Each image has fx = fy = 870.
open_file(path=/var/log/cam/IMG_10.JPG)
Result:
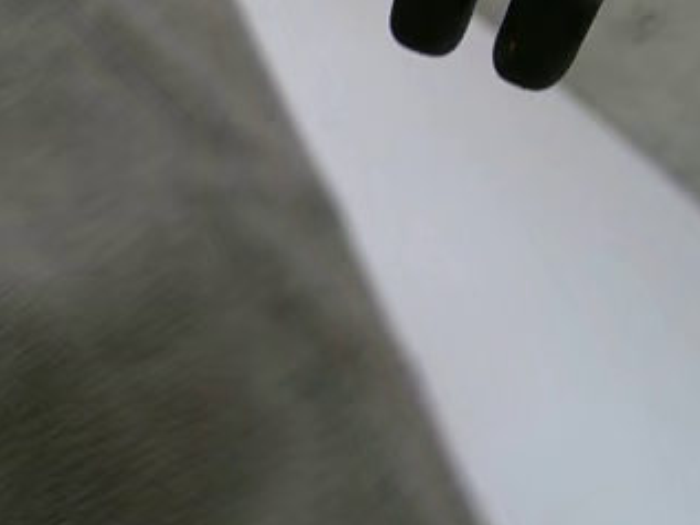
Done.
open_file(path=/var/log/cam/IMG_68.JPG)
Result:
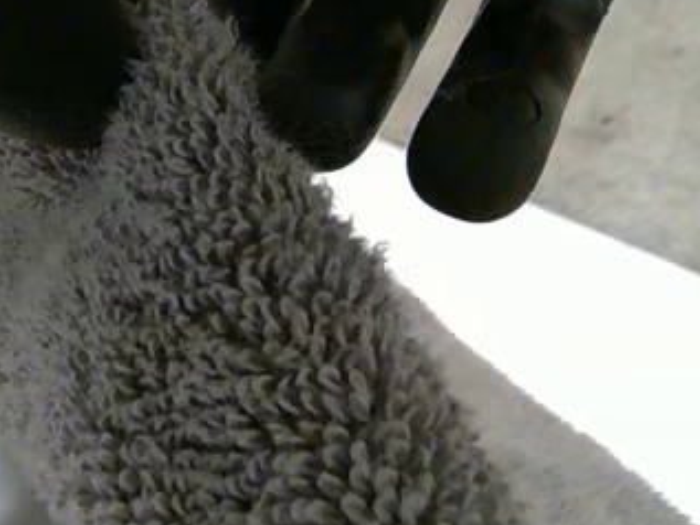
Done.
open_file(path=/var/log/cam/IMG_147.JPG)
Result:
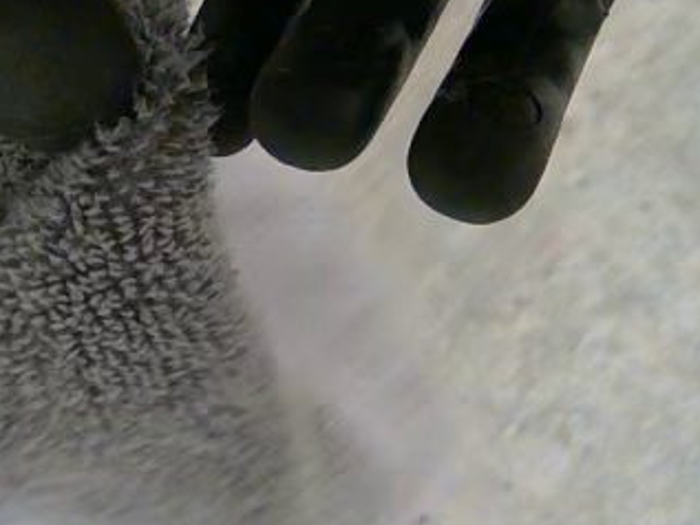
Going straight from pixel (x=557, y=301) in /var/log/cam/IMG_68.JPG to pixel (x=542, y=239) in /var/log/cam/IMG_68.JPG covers 0.086 m.
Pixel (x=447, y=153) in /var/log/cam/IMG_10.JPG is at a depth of 0.568 m.
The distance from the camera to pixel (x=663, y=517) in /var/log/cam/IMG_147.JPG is 0.594 m.
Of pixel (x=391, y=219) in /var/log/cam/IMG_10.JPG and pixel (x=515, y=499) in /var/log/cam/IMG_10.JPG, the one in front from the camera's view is pixel (x=515, y=499) in /var/log/cam/IMG_10.JPG.
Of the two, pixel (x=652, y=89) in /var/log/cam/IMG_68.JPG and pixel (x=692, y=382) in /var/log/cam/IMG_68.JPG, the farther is pixel (x=652, y=89) in /var/log/cam/IMG_68.JPG.
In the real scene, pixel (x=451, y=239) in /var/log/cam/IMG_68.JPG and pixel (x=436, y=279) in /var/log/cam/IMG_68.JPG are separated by 0.059 m, point to point.
